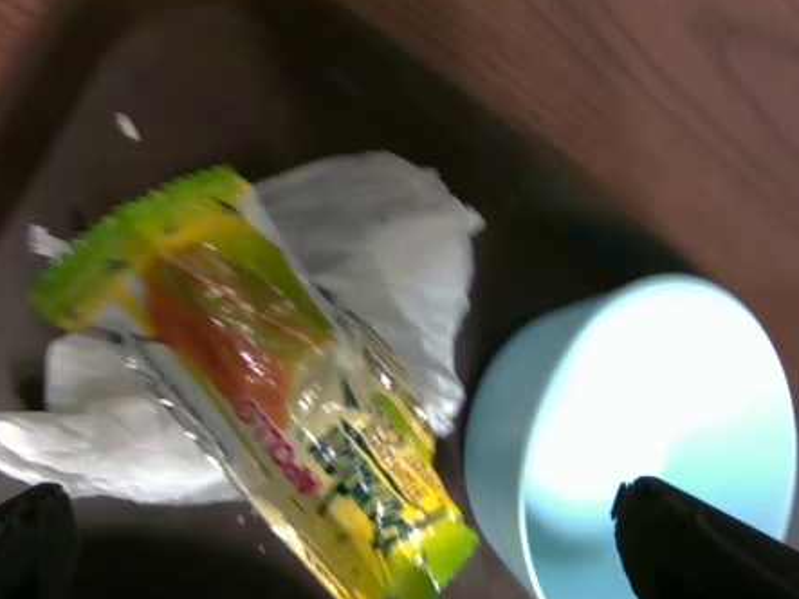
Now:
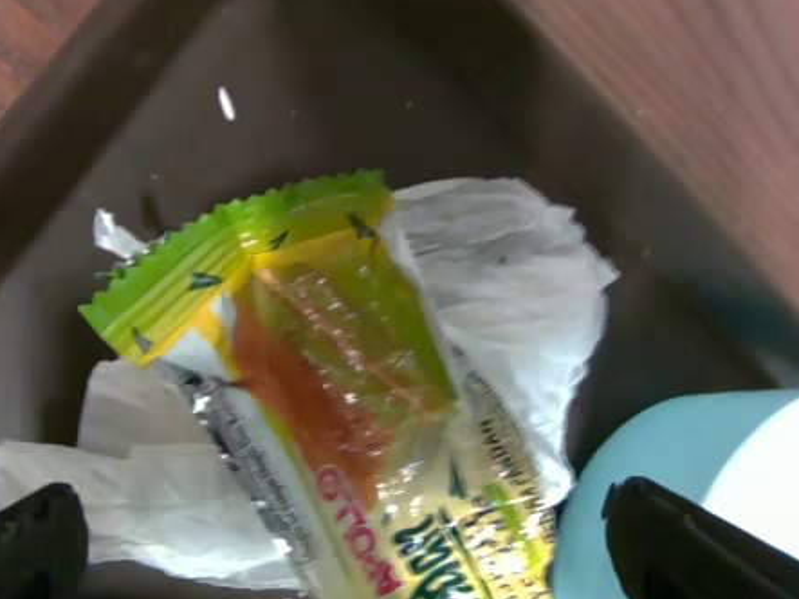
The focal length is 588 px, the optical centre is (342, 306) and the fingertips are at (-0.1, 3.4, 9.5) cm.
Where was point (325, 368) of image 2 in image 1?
[225, 320]
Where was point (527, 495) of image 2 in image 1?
[410, 400]
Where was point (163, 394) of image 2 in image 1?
[107, 359]
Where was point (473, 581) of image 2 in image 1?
[379, 474]
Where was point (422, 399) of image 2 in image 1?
[310, 336]
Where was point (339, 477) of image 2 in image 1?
[255, 405]
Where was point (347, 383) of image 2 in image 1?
[244, 329]
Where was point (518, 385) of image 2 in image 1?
[408, 319]
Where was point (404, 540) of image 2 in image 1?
[317, 448]
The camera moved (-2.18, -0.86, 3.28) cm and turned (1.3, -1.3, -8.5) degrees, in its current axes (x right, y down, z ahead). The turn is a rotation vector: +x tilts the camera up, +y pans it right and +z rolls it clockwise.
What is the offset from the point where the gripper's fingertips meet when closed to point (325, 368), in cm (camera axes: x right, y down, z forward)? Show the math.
Match in image 1: (225, 320)
Lens distortion: small
Without the rotation = (225, 320) rotated by (-1.3, 1.3, 8.5) degrees = (237, 317)
Shift in x = 237 − 325 = -88 px
Pixels from centre = 237 − 342 = -105 px
Depth = (focal length × move right − pixels from centre × move ahead) ÷ shift = (588 × (-2.18) − (-105) × 3.28) ÷ (-88) = (-1281.84 − (-344.4)) ÷ (-88) = -937.44 ÷ (-88) = 10.7 cm
Right of the camera = (x − centre x) × depth ÷ focal length = (325 − 342) × 10.7 ÷ 588 = -0.3 cm
Down from the camera = (y − centre y) × depth ÷ focal length = (368 − 306) × 10.7 ÷ 588 = 1.1 cm
From the fingertips = (right, down, depth) − fingertips = (-0.3, 1.1, 10.7) − (-0.1, 3.4, 9.5) = (-0.2, -2.3, 1.2) cm
Between the fingers? no
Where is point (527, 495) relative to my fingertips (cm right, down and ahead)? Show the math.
Match in image 1: (410, 400)
Lens distortion: small
Without the rotation = (410, 400) rotated by (-1.3, 1.3, 8.5) degrees = (408, 424)
Shift in x = 408 − 527 = -119 px
Pixels from centre = 408 − 342 = 66 px
Depth = (focal length × move right − pixels from centre × move ahead) ÷ shift = (588 × (-2.18) − 66 × 3.28) ÷ (-119) = (-1281.84 − 216.48) ÷ (-119) = -1498.32 ÷ (-119) = 12.6 cm
Right of the camera = (x − centre x) × depth ÷ focal length = (527 − 342) × 12.6 ÷ 588 = 4.0 cm
Down from the camera = (y − centre y) × depth ÷ focal length = (495 − 306) × 12.6 ÷ 588 = 4.0 cm
From the fingertips = (right, down, depth) − fingertips = (4.0, 4.0, 12.6) − (-0.1, 3.4, 9.5) = (4.1, 0.6, 3.1) cm
Between the fingers? no
